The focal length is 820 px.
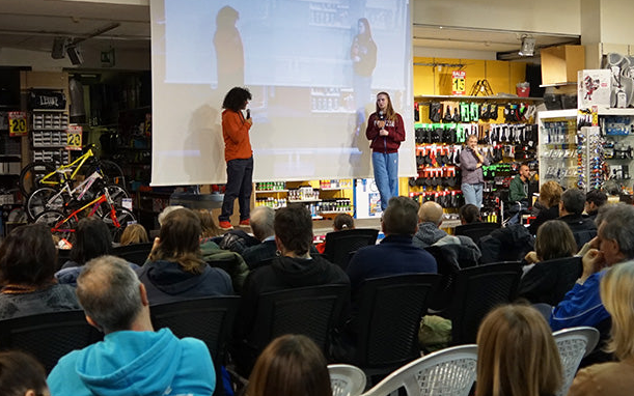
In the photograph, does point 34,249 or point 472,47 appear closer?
point 34,249

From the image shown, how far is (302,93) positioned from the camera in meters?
10.4

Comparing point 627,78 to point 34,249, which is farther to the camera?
point 627,78

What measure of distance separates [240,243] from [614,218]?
260 cm

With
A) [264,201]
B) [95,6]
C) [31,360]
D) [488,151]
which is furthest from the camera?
[488,151]

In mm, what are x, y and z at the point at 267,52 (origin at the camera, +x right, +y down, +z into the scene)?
(-615, -1803, 10052)

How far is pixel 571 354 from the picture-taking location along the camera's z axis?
328cm

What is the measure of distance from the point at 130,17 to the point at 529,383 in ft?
29.7

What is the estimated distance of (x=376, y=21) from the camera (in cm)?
1086

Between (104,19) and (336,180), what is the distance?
4071 mm

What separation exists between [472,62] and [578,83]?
2.41 m

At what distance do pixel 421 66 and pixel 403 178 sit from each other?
206 centimetres

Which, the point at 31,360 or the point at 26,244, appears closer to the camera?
the point at 31,360

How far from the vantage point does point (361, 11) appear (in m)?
10.7

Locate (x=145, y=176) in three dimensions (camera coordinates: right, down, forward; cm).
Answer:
(-273, -34, 1303)

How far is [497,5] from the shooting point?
12.0m

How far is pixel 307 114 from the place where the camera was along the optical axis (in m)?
10.5

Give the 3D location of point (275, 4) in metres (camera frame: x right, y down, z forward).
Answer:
(-0.51, -2.40, 10.07)

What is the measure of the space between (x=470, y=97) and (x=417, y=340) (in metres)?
10.1

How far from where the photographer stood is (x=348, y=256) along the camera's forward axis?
626 centimetres

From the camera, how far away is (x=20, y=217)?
1074 centimetres

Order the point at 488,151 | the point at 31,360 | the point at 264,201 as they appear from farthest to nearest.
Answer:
the point at 488,151 → the point at 264,201 → the point at 31,360

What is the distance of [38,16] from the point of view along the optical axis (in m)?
10.0
